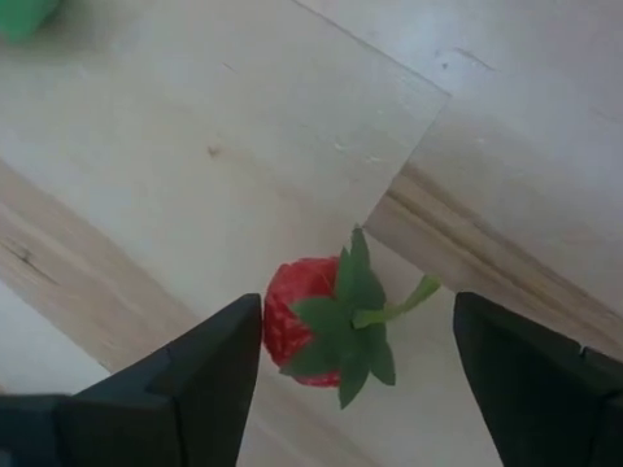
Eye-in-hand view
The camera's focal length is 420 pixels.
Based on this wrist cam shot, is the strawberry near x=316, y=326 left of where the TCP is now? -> yes
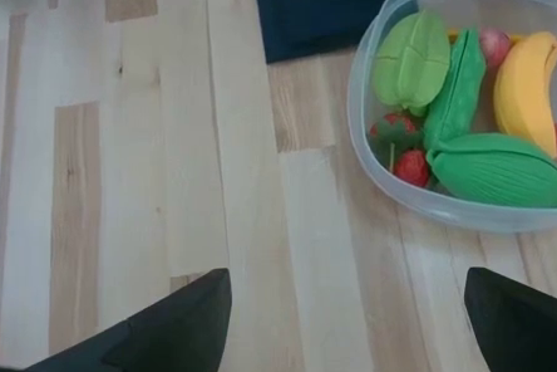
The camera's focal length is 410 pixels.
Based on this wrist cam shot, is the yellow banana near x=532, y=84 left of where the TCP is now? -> no
